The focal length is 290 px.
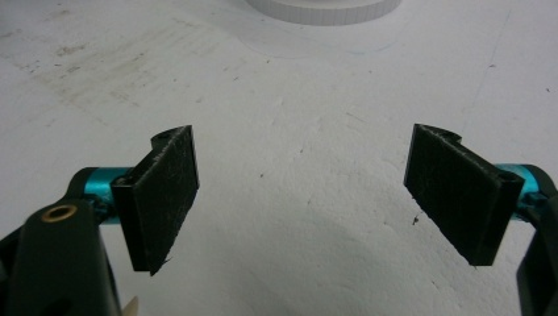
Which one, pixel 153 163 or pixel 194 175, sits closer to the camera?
pixel 153 163

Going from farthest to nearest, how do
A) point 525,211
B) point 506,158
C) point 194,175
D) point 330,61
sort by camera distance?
point 330,61 > point 506,158 > point 194,175 > point 525,211

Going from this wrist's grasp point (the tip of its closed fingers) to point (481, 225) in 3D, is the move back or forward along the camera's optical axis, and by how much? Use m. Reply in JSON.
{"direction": "back", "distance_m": 0.039}

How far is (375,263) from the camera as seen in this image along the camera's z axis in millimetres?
124

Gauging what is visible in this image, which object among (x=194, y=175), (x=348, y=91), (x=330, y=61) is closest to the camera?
(x=194, y=175)

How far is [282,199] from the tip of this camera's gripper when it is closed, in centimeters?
3.6

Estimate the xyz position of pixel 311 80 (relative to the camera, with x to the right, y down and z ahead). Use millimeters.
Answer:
(23, -54, 203)

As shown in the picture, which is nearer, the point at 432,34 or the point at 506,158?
the point at 506,158

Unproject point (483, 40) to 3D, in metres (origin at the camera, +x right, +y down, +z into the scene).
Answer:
(0.169, -0.097, 0.234)

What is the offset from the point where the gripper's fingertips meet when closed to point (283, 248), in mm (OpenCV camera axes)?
(-7, 34, 16)

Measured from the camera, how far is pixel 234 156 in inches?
6.37

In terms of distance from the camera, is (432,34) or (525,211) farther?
(432,34)

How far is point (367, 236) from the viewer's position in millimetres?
131

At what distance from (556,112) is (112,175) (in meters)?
0.24

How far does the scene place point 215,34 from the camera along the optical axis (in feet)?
0.80

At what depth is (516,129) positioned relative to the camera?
171mm

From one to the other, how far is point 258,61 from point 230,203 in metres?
0.12

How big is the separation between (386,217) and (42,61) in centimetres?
27.4

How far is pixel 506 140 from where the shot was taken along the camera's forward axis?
0.17 m

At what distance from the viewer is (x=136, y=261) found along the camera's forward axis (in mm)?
74

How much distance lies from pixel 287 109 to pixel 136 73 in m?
0.12

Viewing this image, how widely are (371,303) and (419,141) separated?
0.219 ft

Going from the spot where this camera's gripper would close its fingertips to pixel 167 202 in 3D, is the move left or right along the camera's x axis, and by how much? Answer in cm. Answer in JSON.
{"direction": "left", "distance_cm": 4.2}

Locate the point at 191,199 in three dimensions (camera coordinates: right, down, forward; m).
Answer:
(-0.032, 0.015, 0.103)

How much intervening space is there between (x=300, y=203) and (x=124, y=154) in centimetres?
10.5

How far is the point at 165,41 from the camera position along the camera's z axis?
0.785 feet

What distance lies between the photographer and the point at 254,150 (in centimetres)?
16.4
